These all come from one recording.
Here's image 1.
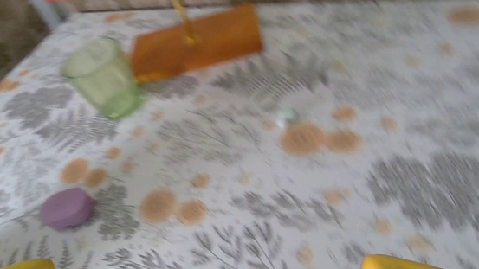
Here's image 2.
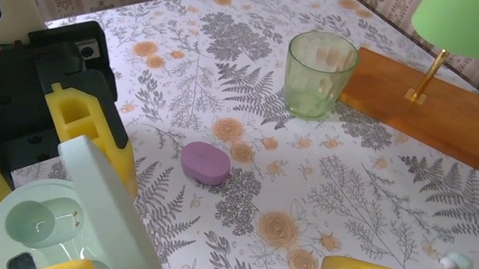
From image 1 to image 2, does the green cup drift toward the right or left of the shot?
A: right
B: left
A
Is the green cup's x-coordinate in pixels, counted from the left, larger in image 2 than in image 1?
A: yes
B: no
A
